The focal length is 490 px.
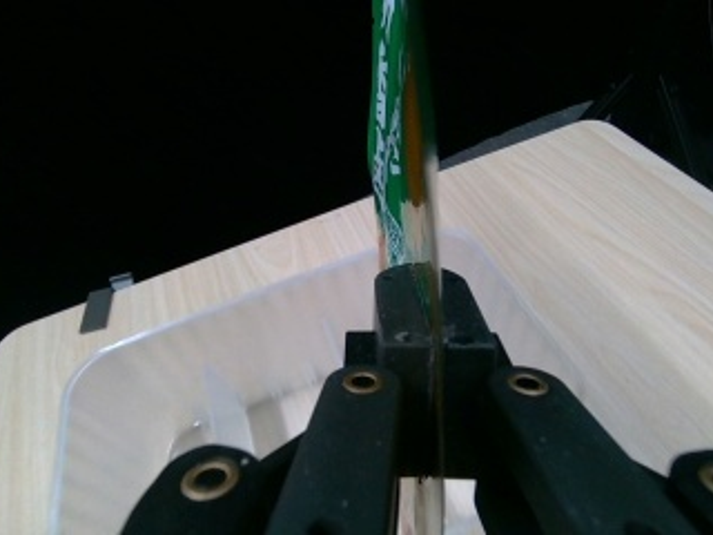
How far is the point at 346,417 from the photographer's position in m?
0.06

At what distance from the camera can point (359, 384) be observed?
0.07 metres

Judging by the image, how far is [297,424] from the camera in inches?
12.61

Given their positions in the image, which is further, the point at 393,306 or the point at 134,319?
the point at 134,319

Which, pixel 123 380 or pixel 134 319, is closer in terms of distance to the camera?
pixel 123 380

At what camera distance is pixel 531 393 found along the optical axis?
0.07 meters

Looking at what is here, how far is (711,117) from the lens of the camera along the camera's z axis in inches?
43.87

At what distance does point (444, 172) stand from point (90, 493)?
0.38 metres

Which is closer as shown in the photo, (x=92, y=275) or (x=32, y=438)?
(x=32, y=438)

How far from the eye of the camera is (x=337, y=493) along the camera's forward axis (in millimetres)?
51

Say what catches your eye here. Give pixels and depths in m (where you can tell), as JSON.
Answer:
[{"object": "packet", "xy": [402, 146]}, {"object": "container", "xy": [174, 368], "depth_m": 0.291}]

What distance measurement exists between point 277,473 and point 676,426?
30.5cm

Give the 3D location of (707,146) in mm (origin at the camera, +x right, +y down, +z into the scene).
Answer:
(858, -297, 1155)

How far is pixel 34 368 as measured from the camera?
385 millimetres

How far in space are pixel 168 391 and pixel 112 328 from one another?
13.5cm

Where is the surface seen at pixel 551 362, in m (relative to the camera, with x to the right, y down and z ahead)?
(0.096, 0.047, 0.236)

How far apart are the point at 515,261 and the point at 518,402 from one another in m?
0.34

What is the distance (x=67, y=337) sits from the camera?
1.321ft
